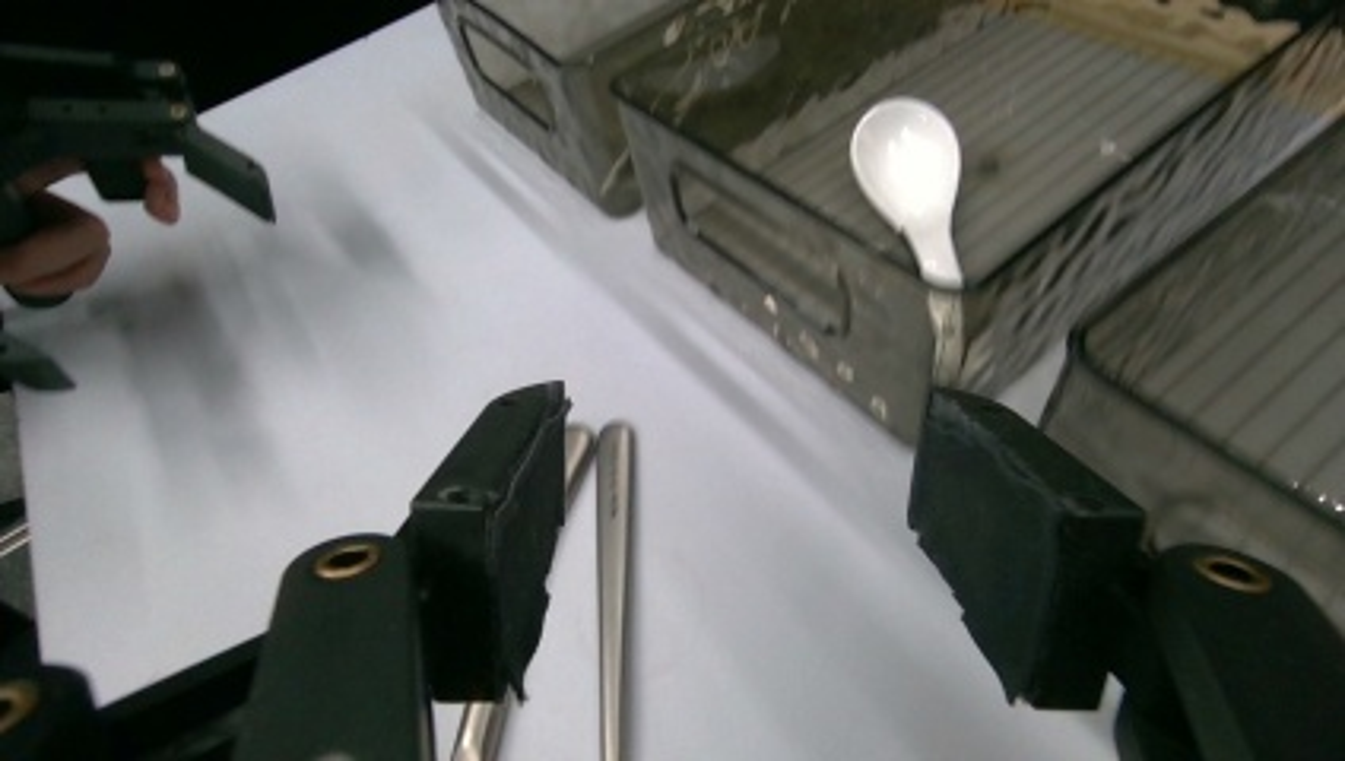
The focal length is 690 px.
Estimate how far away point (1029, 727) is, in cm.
16.9
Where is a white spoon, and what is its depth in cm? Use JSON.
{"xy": [902, 141], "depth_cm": 28.2}
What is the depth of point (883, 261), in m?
0.172
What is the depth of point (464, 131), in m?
0.387
